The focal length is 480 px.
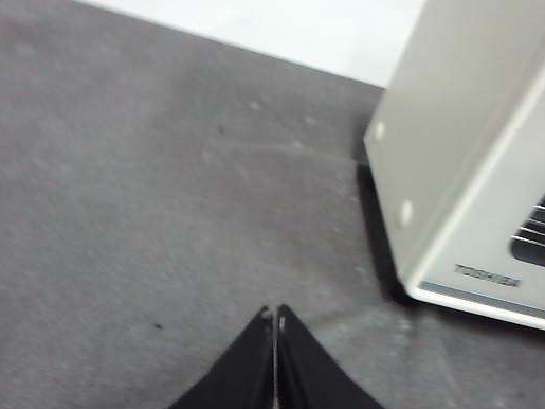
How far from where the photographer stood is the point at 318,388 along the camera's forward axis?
0.264 ft

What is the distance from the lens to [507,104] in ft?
0.741

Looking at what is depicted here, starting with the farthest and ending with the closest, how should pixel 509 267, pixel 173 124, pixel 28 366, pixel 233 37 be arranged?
1. pixel 233 37
2. pixel 173 124
3. pixel 509 267
4. pixel 28 366

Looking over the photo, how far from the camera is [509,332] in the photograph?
330 millimetres

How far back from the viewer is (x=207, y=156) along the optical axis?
406 millimetres

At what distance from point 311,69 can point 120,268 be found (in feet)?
1.588

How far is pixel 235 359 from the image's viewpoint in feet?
0.300

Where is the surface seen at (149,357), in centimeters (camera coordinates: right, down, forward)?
(-6.0, 7.5, 23.7)

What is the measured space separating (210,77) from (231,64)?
0.219 feet

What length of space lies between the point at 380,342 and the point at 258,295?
78 millimetres

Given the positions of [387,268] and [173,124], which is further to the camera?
[173,124]

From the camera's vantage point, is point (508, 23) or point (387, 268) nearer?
point (508, 23)

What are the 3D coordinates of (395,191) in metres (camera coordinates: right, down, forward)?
(0.087, -0.009, 0.338)

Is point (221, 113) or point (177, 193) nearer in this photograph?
point (177, 193)

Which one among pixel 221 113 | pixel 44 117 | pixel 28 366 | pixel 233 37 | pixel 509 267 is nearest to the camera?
pixel 28 366

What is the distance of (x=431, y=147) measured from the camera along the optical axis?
29.7 centimetres

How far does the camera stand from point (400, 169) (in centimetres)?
33.7

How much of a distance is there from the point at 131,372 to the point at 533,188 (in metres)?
0.218

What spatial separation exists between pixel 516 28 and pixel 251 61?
17.26 inches

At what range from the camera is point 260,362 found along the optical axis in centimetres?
9.0

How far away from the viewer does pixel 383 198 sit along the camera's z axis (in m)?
0.356

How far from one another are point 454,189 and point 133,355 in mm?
185

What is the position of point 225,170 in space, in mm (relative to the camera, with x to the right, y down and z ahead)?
(-38, -28, 397)
